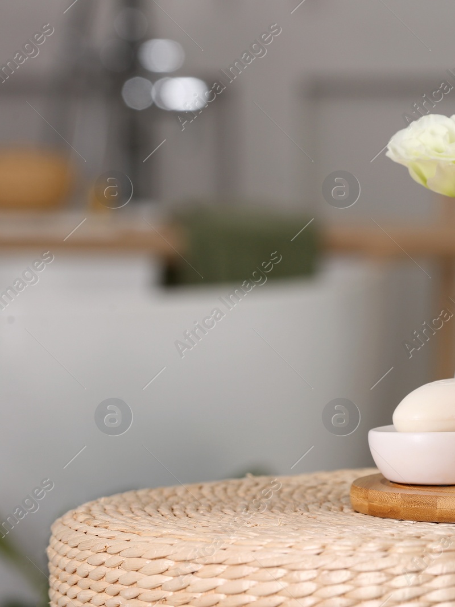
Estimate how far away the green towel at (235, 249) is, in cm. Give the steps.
Edges: (184, 244), (320, 244)
Actual size ≈ 20.0 cm
Apparent size = 320 - 184 = 136 px
Focal length ≈ 2600 px
Distance = focal length · actual size / apparent size = 2600 · 20.0 / 136 = 382.4 cm
